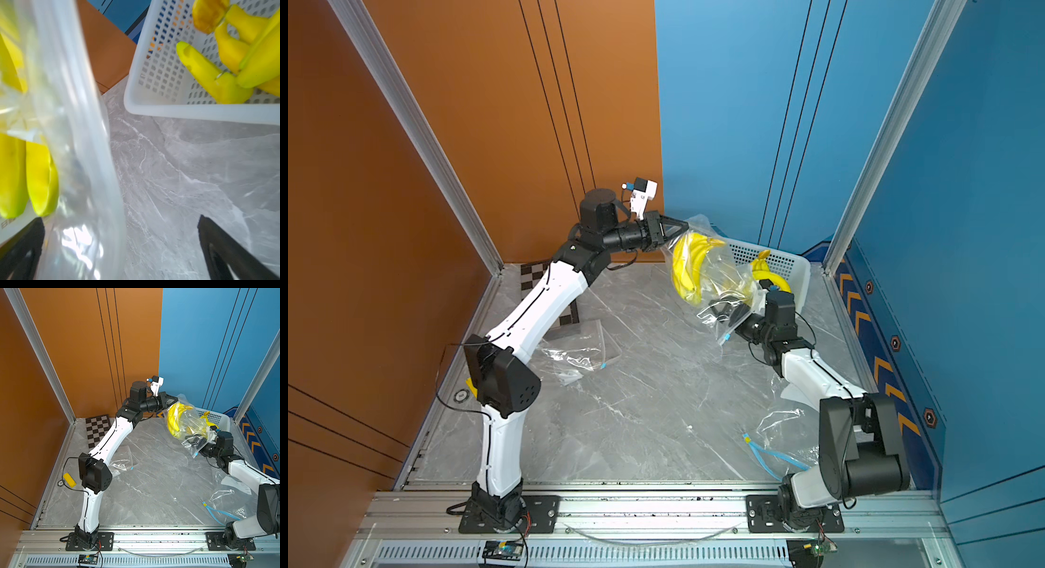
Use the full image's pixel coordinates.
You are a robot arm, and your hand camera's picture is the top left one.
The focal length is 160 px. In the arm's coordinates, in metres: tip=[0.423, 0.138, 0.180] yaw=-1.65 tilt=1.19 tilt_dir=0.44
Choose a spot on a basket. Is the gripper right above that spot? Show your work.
Basket: pixel (169, 110)
Going straight down, the gripper lands at: (231, 226)
Error right in the picture ≈ 0.004 m
Error up in the picture ≈ 0.108 m
Picture right, in the arm's axes = (cos(yaw), sin(yaw)) = (cos(-1.65), sin(-1.65)) = (-0.079, -0.997)
Picture up, in the arm's axes = (-sin(yaw), cos(yaw)) = (0.997, -0.079)
Move = error right × picture right + error up × picture up = 0.004 × (-0.079, -0.997) + 0.108 × (0.997, -0.079) = (0.107, -0.013) m
New position = tip + move = (0.423, 0.138) + (0.107, -0.013) = (0.530, 0.125) m
Length of the move = √(0.107² + (-0.013)²) = 0.108 m
Lined up (within 0.02 m)? 0.108 ≥ 0.02, so no
